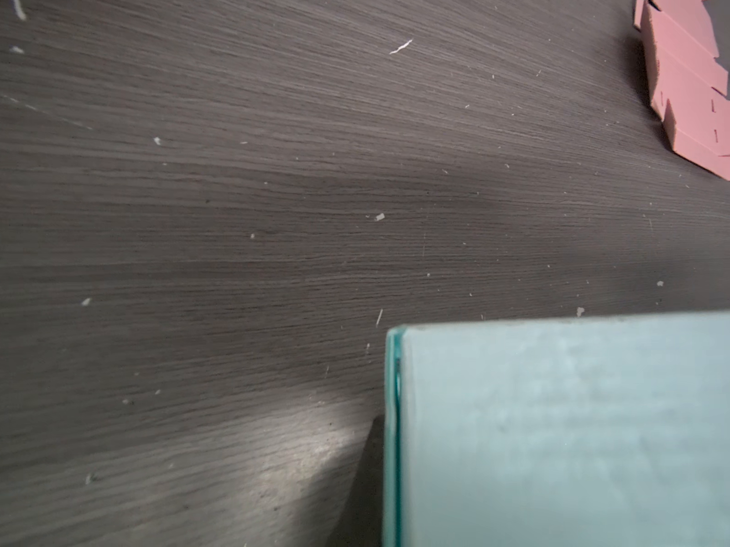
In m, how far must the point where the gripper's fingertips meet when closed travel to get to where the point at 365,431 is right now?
0.089

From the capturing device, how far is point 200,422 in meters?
0.152

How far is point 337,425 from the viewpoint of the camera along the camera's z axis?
0.563 feet

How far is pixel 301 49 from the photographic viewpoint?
0.182m

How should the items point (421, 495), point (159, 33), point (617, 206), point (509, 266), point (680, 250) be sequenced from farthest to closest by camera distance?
point (680, 250) > point (617, 206) > point (509, 266) > point (159, 33) > point (421, 495)

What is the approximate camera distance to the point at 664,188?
12.15 inches

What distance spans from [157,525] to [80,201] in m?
0.132

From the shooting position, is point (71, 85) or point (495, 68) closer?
point (71, 85)

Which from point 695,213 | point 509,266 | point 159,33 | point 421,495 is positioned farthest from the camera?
point 695,213

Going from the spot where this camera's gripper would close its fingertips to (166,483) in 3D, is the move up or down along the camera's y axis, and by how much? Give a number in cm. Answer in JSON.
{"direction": "down", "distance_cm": 3.7}

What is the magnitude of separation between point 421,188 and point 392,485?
0.566 ft

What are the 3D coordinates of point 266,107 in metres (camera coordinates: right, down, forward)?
(-0.053, -0.086, 0.172)

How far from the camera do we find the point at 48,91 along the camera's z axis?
14.4cm

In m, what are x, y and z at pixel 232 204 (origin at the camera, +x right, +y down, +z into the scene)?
(-0.066, -0.033, 0.163)

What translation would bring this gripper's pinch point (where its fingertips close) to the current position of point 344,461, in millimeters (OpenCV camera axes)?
(-20, 47, 76)

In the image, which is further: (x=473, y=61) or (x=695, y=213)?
(x=695, y=213)

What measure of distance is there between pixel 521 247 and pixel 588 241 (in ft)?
0.276

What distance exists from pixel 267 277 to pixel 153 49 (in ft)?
0.383

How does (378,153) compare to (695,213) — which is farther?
(695,213)

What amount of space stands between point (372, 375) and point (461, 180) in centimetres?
13.9

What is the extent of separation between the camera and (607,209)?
10.57 inches

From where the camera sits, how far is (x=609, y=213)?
0.269 m

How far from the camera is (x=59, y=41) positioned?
0.146 meters

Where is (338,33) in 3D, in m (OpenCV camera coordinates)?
(-0.016, -0.142, 0.191)

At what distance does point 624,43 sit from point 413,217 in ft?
1.166

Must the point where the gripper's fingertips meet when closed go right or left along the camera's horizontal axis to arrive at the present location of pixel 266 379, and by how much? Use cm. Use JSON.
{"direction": "left", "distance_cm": 5.8}

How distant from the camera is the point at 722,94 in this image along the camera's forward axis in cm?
39.0
